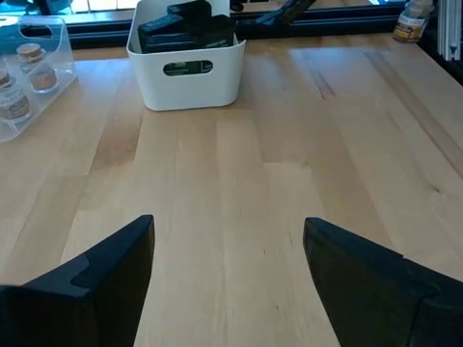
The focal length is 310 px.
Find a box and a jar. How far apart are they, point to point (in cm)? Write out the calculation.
Box: at (174, 91), depth ≈ 38.3 cm
Jar: at (39, 70), depth ≈ 40.9 cm
Gap in the image plane ≈ 18.3 cm
Depth gap = 40.9 − 38.3 = 2.6 cm
Straight-line distance = √(gap in the image plane² + depth gap²) = √(18.3² + 2.6²) = 18.5 cm
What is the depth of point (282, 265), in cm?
25.1
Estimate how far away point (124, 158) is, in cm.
35.1
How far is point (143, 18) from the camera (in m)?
0.45
